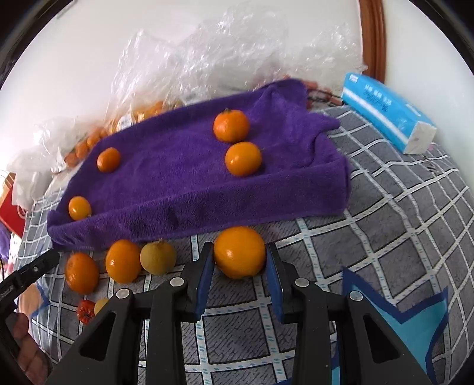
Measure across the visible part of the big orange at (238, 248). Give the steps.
Real span ≈ 3.2 cm
Endpoints: (237, 226), (241, 277)
Span in the image = √((241 - 237)² + (277 - 226)²) = 51 px
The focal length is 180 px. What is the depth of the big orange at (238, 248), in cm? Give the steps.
Depth = focal length · real span / span in the image = 180 · 3.2 / 51 = 11.3 cm
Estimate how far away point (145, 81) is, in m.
0.28
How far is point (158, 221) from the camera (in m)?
0.13
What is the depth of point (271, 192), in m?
0.12
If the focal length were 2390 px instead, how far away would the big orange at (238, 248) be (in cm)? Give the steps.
Depth = focal length · real span / span in the image = 2390 · 3.2 / 51 = 150.0 cm
